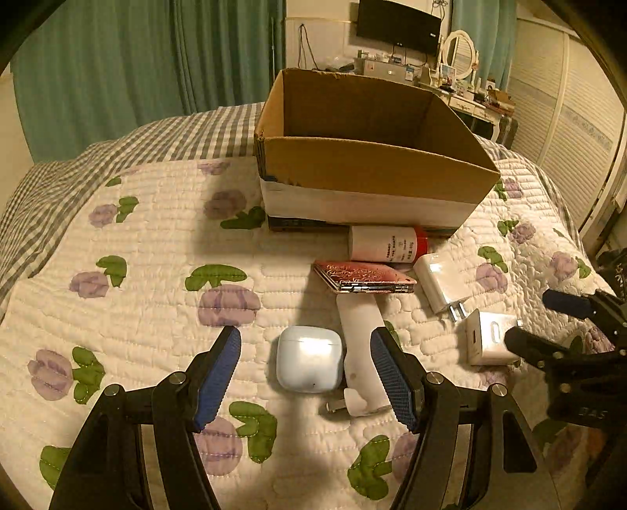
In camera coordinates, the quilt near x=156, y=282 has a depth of 191 mm.
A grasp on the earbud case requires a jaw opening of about 48 mm.
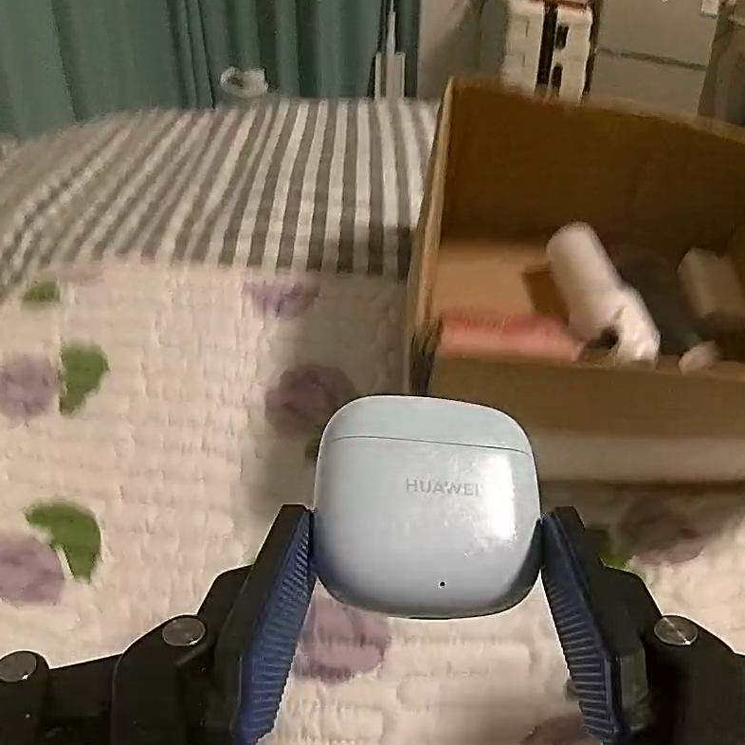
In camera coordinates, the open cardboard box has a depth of 197 mm.
